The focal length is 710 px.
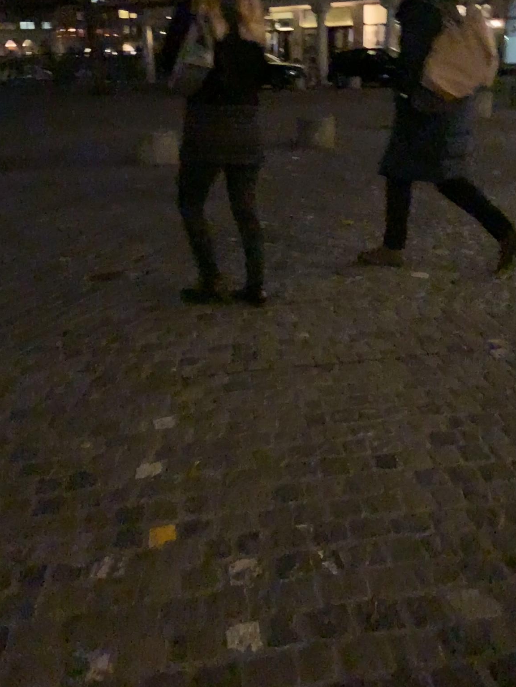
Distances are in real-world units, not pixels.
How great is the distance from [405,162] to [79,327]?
74.4 inches

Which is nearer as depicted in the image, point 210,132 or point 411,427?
point 411,427

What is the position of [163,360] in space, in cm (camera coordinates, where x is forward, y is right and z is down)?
(305, -40, 7)

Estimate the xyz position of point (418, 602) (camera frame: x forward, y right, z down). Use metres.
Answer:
(1.68, 0.37, 0.59)

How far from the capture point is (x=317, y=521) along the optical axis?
1974 mm

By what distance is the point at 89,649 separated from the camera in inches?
64.0

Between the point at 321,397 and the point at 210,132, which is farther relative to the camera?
the point at 210,132

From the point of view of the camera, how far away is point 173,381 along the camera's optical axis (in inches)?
113

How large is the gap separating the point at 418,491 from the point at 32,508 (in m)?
1.13

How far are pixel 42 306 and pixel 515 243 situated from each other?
288 cm

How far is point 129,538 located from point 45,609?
0.29 metres

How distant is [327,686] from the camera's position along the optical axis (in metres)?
1.48

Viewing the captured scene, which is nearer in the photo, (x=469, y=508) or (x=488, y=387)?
(x=469, y=508)

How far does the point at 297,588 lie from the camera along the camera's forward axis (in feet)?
5.73

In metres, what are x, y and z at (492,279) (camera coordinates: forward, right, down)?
(3.81, 1.26, -0.34)

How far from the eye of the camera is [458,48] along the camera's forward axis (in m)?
3.32

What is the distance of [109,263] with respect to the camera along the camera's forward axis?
4.56 m

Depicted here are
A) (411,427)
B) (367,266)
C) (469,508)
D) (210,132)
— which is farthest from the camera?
(367,266)

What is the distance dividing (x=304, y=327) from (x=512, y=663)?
6.43 ft

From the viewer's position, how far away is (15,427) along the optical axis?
2607 millimetres

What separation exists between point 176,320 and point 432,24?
1.91 m

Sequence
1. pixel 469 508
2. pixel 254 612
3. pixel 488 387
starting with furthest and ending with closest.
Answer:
pixel 488 387 > pixel 469 508 > pixel 254 612

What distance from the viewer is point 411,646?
5.13 feet
